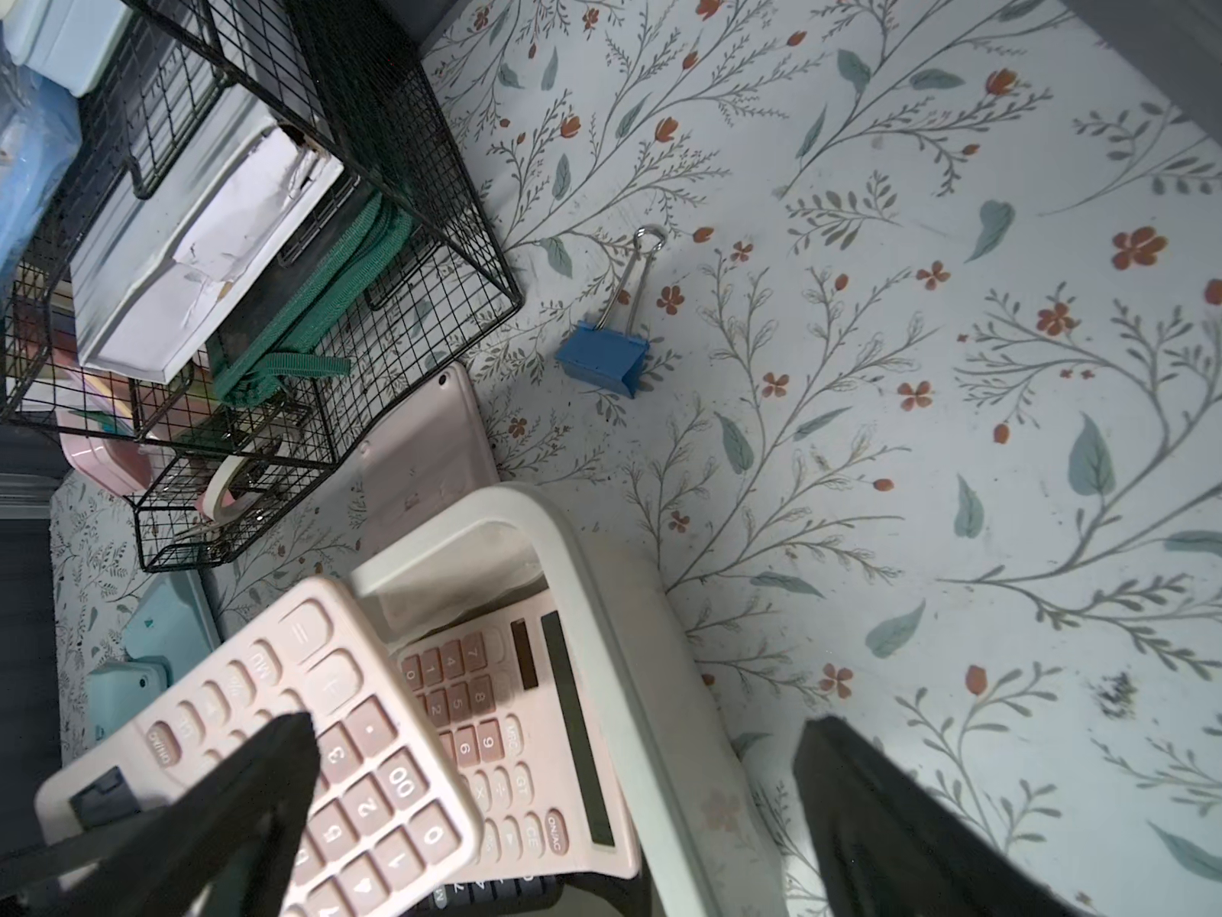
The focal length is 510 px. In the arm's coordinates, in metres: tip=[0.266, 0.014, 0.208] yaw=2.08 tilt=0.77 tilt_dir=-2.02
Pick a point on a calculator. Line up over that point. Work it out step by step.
Calculator: pixel (489, 676)
Spot straight below the gripper: (752, 606)
Gap right in the image ≈ -0.126 m
Gap up in the image ≈ -0.037 m
Image right, in the arm's axes = (cos(yaw), sin(yaw)) = (cos(2.08), sin(2.08)) = (-0.487, 0.873)
Image up, in the arm's axes = (-sin(yaw), cos(yaw)) = (-0.873, -0.487)
Move = gap right × image right + gap up × image up = -0.126 × (-0.487, 0.873) + (-0.037) × (-0.873, -0.487) = (0.094, -0.092) m
Goal = tip + move = (0.266, 0.014) + (0.094, -0.092) = (0.360, -0.078) m
Distance to move = √(0.094² + (-0.092)²) = 0.132 m
Already lined up (within 0.02 m)? 0.132 ≥ 0.02, so no
